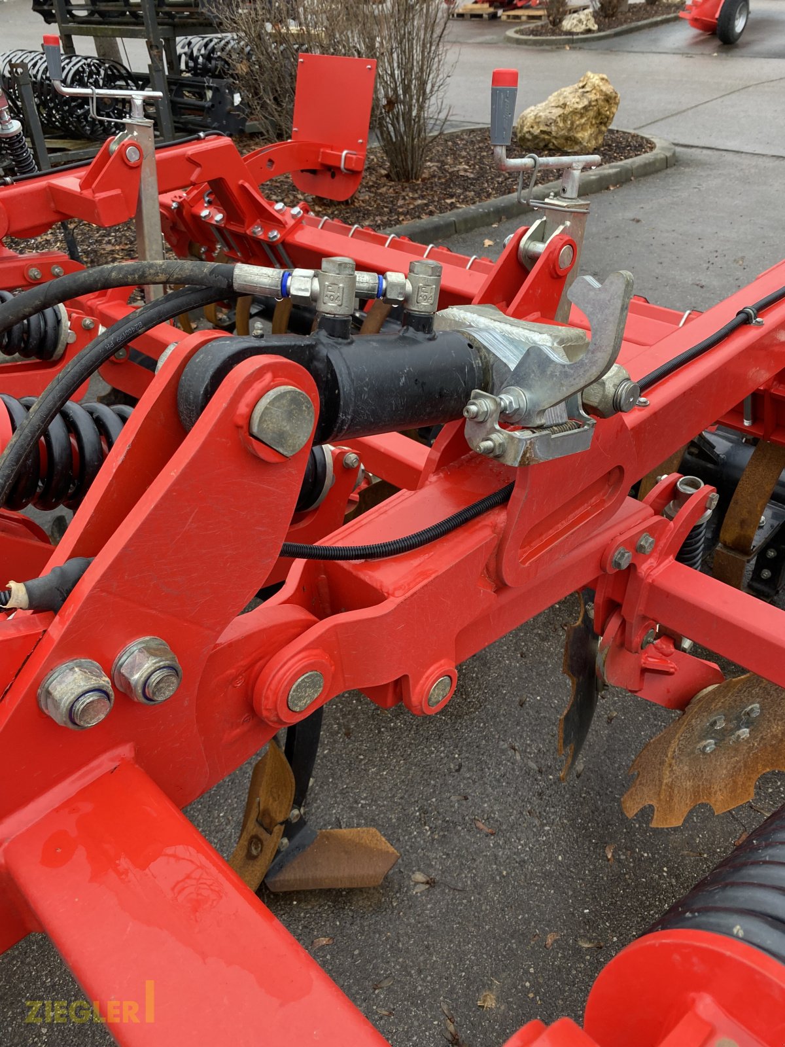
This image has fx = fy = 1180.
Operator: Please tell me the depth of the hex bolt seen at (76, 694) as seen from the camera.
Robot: The hex bolt seen at (76, 694) sits about 93.6 centimetres away.
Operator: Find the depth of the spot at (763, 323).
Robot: 138.8 centimetres.
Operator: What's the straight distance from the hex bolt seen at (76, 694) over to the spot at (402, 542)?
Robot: About 34.6 centimetres apart.
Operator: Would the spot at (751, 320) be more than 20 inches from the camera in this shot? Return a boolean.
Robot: True
